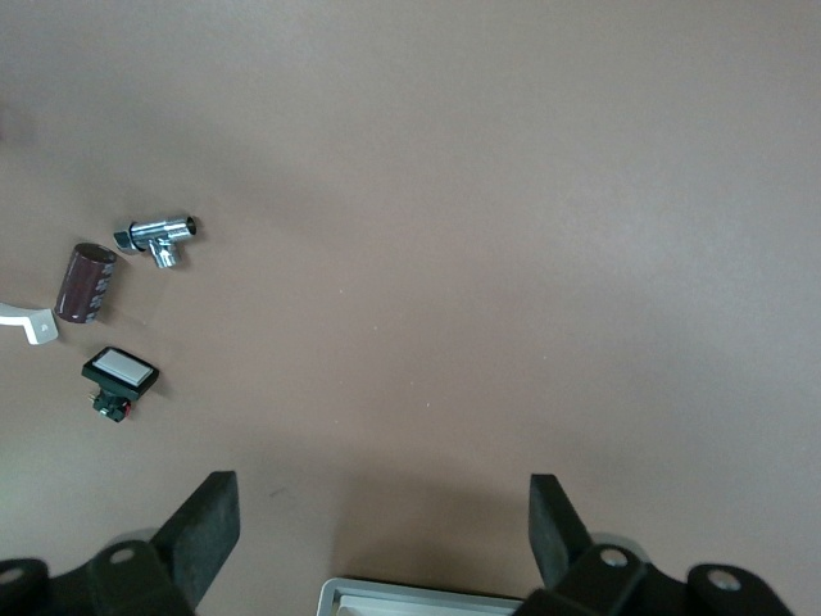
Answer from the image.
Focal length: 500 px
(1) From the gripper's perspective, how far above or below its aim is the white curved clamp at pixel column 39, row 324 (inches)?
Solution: up by 1.2
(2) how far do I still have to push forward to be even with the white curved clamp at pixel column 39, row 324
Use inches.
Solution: 9.9
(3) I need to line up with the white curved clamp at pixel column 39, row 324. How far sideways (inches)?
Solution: left by 12.0
